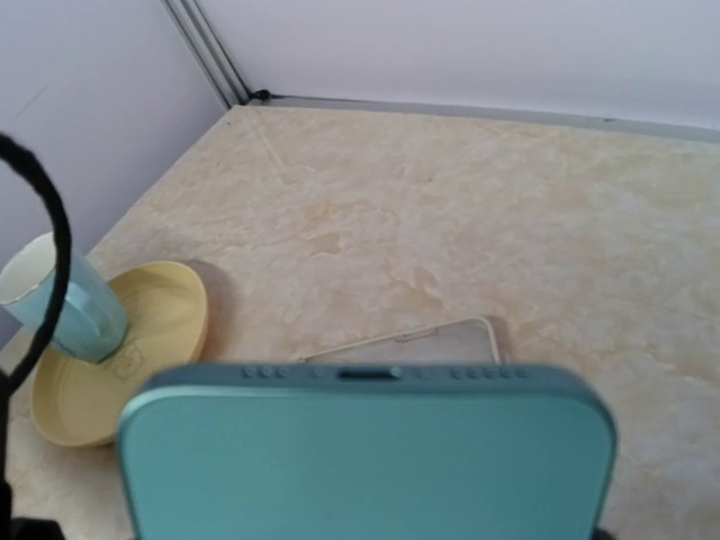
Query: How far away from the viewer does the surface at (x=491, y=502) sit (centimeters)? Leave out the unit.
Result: 7.2
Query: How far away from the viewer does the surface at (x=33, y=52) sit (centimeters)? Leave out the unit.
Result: 61.2
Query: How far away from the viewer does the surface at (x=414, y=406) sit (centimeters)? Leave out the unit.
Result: 7.2
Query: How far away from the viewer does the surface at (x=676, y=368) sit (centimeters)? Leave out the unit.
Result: 31.6
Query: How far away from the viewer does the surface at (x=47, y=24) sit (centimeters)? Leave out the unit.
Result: 61.5
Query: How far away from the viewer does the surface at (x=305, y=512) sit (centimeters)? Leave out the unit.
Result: 7.3
